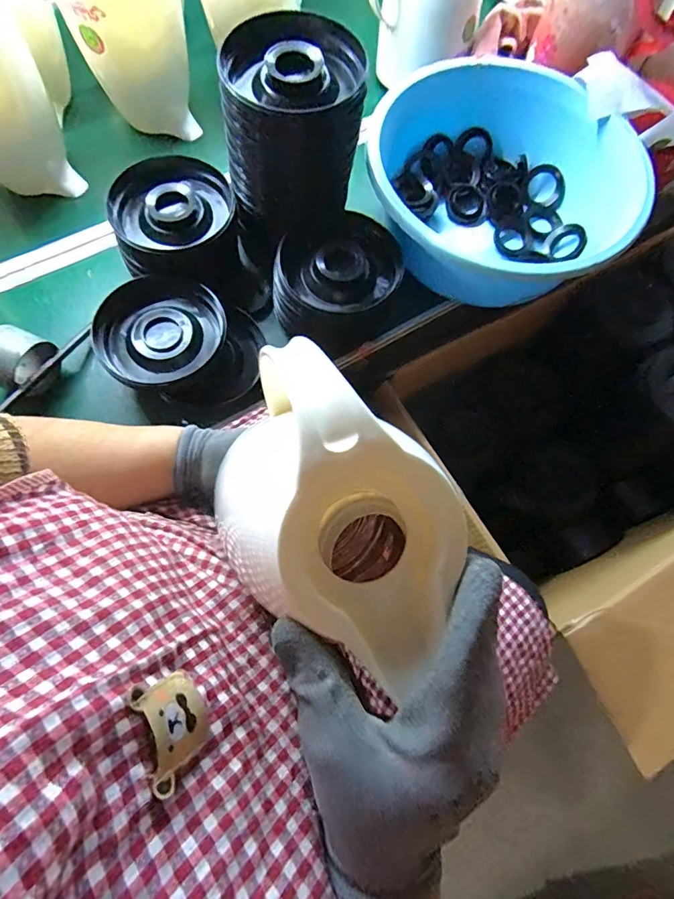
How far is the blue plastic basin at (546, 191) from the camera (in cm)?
65.9
